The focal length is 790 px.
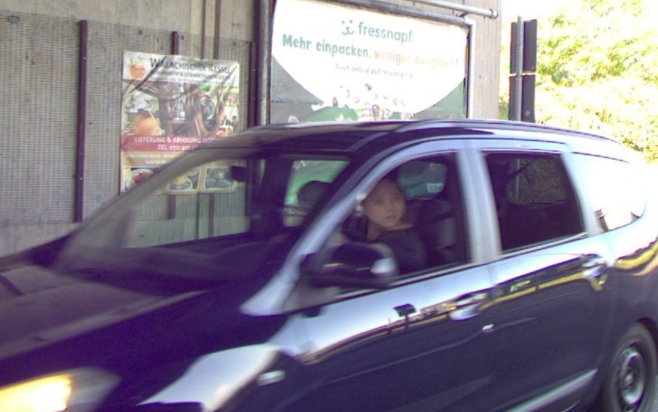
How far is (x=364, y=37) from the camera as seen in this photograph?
1034cm

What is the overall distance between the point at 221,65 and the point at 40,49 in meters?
2.07

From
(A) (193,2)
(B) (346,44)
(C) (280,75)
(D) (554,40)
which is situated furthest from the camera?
(D) (554,40)

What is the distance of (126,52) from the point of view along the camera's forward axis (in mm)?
8341

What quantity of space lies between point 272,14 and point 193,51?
1081 mm

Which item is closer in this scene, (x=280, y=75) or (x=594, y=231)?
(x=594, y=231)

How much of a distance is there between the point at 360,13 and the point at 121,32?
3350mm

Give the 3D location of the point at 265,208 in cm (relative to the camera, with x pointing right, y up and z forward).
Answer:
(-25, -1, 311)

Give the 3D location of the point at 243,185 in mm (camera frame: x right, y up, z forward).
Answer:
(-354, 83, 3280)

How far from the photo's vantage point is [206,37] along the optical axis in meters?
8.98

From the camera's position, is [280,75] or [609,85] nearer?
[280,75]

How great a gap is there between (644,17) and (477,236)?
187 ft

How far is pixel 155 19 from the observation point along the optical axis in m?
8.51

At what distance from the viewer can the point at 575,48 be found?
6480 centimetres

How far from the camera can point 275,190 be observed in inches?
128

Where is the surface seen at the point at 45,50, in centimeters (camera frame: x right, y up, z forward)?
(-283, 150, 779)

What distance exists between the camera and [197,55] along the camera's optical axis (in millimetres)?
8904

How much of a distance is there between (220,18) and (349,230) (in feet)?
18.1

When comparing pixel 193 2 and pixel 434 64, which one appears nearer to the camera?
pixel 193 2

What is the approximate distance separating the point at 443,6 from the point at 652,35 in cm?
4903

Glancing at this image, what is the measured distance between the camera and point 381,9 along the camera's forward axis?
34.3 feet

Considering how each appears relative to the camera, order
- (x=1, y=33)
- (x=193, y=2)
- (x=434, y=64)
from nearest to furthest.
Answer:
1. (x=1, y=33)
2. (x=193, y=2)
3. (x=434, y=64)

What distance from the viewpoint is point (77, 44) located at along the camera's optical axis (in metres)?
7.97
